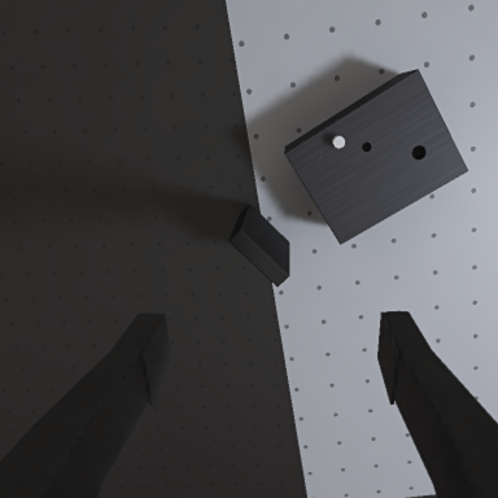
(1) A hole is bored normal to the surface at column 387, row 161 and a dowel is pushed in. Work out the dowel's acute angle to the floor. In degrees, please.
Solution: 90
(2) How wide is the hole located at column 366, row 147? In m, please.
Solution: 0.005
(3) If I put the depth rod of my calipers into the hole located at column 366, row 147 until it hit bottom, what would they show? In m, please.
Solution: 0.007
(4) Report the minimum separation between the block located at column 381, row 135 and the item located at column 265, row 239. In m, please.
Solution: 0.030
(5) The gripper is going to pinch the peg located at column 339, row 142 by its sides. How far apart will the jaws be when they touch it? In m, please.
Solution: 0.006
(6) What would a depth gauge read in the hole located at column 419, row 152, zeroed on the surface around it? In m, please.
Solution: 0.011
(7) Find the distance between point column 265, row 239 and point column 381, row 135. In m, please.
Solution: 0.085
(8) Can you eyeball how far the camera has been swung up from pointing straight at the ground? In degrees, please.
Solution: 19
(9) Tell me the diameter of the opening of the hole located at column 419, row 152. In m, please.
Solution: 0.008
